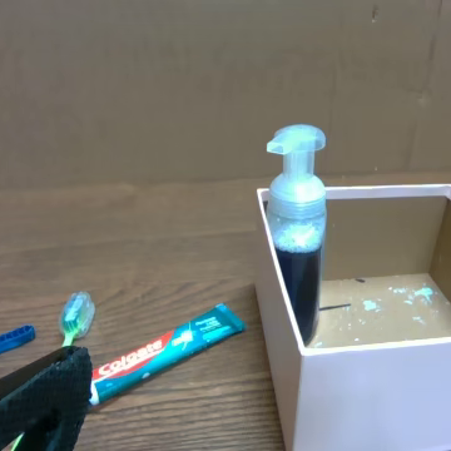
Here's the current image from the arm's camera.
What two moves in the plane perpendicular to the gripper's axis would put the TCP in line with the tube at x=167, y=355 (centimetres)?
The gripper should go 8.4 centimetres to the left and 14.3 centimetres down.

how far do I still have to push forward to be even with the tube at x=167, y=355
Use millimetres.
155 millimetres along the approach axis.

